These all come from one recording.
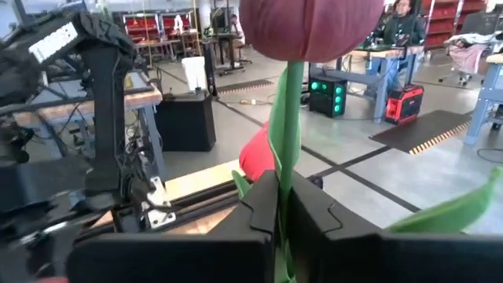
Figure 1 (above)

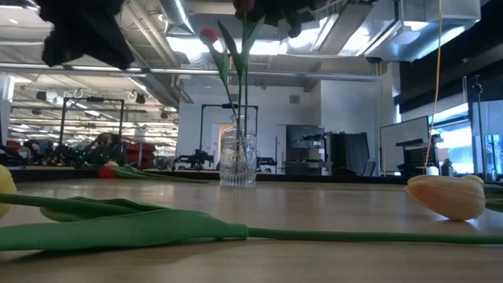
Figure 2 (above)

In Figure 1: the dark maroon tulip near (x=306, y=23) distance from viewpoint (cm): 7
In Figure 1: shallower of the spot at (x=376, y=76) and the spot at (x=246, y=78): spot at (x=376, y=76)
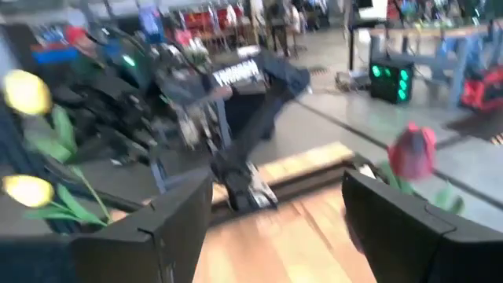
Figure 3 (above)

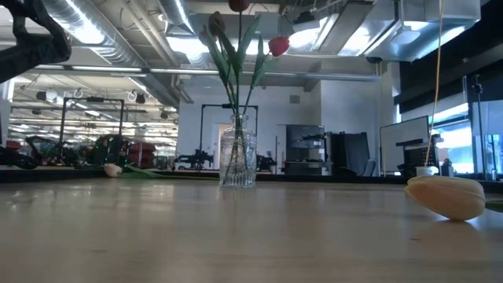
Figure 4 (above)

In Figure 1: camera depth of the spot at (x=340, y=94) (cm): 323
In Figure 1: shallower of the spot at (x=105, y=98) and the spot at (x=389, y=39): spot at (x=105, y=98)
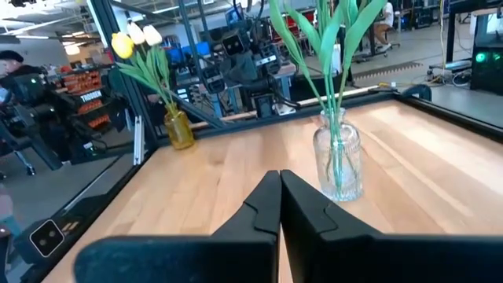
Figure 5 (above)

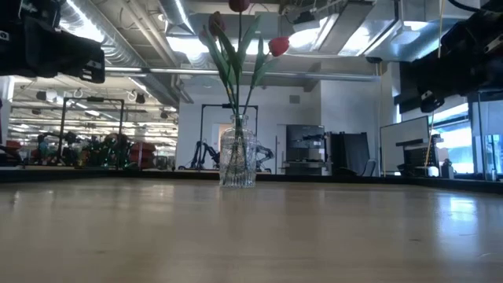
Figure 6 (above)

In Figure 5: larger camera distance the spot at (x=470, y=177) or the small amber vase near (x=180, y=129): small amber vase near (x=180, y=129)
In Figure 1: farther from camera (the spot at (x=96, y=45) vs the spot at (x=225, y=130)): spot at (x=225, y=130)
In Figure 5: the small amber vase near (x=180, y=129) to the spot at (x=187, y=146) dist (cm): 5
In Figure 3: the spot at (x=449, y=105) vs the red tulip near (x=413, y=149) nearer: red tulip near (x=413, y=149)
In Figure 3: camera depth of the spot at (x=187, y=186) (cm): 9
